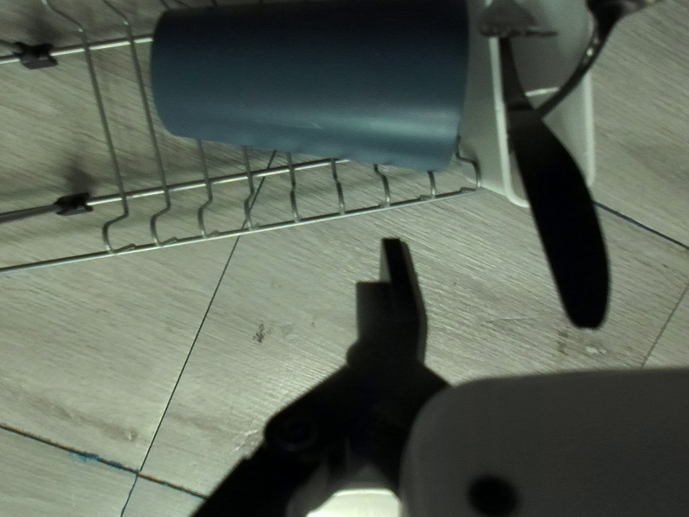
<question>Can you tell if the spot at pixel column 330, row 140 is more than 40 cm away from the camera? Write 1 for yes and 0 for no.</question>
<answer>0</answer>
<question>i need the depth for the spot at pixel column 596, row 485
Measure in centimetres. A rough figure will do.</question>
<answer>I'd estimate 7 cm.</answer>
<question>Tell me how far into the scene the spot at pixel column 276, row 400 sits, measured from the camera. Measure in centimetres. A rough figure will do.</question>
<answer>It's roughly 37 cm from the lens.</answer>
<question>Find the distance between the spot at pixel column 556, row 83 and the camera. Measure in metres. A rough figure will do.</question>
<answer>0.23 m or so.</answer>
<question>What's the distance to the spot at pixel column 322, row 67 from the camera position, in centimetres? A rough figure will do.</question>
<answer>I'd estimate 23 cm.</answer>
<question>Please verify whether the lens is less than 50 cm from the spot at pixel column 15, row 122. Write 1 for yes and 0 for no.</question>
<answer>1</answer>
